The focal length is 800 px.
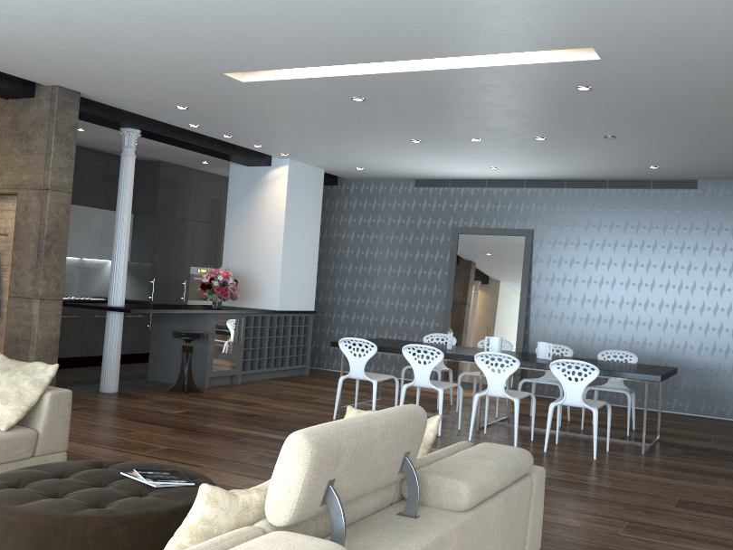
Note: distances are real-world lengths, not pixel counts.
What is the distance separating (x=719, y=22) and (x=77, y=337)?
8852 mm

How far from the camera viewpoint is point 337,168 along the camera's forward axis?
11494mm

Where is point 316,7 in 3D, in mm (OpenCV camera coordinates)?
(-302, -1611, 4806)

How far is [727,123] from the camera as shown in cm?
697

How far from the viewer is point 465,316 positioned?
1138 centimetres

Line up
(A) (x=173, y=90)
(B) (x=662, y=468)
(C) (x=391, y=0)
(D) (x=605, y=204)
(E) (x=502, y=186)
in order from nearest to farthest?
(C) (x=391, y=0)
(B) (x=662, y=468)
(A) (x=173, y=90)
(D) (x=605, y=204)
(E) (x=502, y=186)

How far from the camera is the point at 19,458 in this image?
468 cm

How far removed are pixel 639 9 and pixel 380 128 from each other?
13.7ft

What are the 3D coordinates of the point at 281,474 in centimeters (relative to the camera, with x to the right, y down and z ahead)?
(-22, 53, 216)

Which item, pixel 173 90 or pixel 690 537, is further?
pixel 173 90

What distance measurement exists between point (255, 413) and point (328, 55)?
3.83 metres

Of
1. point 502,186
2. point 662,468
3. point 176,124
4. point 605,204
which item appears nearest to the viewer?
point 662,468

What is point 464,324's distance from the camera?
1137cm

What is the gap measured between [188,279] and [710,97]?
8608 millimetres

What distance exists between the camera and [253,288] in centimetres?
1104

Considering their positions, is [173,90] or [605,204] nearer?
[173,90]

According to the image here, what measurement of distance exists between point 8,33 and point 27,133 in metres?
1.86

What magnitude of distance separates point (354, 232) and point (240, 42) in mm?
6878

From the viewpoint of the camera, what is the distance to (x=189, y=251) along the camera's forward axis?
12.6 m

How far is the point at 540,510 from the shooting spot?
11.7 feet

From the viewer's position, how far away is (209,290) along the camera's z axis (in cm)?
1027

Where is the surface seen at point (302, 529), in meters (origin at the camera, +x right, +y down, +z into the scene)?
(-0.18, 0.72, 2.30)

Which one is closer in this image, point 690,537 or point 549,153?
point 690,537
